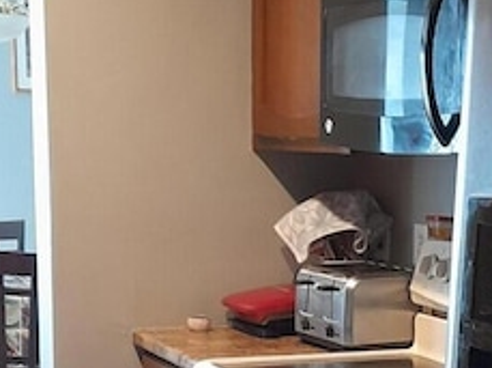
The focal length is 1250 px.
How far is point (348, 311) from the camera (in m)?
3.064
